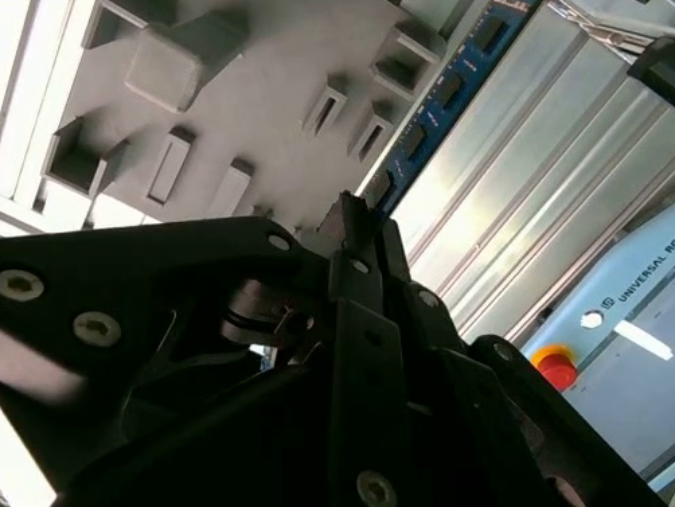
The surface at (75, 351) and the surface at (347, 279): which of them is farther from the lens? The surface at (347, 279) sits farther back.
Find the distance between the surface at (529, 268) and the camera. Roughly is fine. The camera is 44 cm from the surface at (529, 268).
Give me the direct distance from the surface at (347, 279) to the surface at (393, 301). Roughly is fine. My estimate is 2 cm.
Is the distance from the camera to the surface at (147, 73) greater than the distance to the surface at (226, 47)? No
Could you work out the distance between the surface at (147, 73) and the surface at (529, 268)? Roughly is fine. Straight line: 33 cm.
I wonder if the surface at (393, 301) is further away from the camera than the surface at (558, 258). No
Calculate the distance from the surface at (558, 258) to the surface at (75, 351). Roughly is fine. My estimate is 42 cm.
